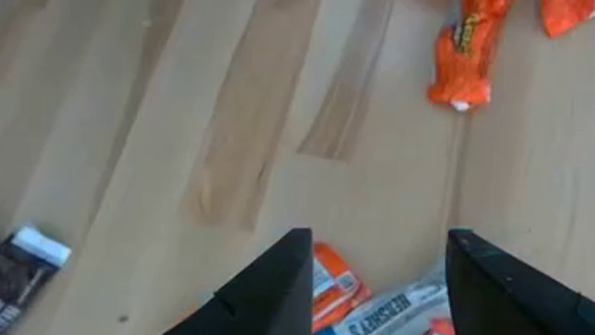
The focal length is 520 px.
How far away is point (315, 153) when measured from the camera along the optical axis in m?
0.283

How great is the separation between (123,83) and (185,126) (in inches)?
2.00

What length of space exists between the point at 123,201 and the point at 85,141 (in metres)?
0.047

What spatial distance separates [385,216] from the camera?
26.4 cm

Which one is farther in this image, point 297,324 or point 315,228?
point 315,228

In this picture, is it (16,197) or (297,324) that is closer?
(297,324)

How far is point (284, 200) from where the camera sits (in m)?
0.275

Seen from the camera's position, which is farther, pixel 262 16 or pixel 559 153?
pixel 262 16

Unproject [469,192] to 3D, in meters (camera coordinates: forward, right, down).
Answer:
(0.262, 0.089, 0.013)

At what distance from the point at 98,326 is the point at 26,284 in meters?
0.042

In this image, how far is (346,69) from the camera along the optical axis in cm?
30.0

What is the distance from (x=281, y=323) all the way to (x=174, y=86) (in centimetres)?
25.7

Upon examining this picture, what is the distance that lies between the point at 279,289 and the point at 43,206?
25.5 cm

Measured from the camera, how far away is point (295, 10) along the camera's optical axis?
1.052ft

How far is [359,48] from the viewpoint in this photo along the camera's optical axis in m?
0.304

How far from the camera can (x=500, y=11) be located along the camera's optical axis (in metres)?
0.286

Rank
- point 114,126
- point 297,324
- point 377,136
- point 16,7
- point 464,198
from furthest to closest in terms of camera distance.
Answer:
point 16,7 > point 114,126 > point 377,136 > point 464,198 > point 297,324

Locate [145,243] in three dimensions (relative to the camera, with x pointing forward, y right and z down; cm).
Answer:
(27.8, -7.8, 3.9)

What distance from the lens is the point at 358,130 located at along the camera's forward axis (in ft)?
0.933

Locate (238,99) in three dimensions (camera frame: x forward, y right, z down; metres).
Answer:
(0.302, -0.033, -0.039)

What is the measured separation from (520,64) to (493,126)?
4.3cm

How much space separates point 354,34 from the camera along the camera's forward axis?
1.011 ft

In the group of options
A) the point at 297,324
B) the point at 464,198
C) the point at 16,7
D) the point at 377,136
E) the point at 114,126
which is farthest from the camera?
the point at 16,7
